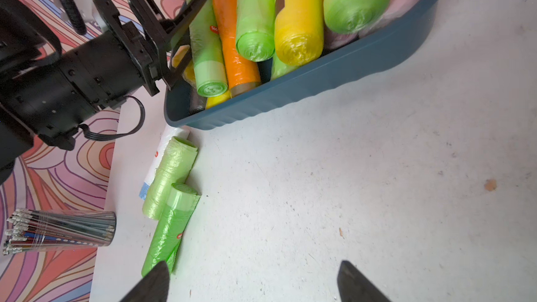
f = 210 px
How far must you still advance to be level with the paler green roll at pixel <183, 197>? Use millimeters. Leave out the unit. 201
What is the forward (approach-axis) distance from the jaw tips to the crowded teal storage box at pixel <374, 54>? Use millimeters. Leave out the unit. 119
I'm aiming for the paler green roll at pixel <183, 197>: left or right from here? left
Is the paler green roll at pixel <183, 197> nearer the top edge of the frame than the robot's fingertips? yes
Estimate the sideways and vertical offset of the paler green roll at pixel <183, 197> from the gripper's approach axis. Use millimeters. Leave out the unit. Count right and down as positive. [-111, 115]
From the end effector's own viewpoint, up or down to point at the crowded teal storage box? up
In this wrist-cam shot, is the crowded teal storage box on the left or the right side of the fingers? right
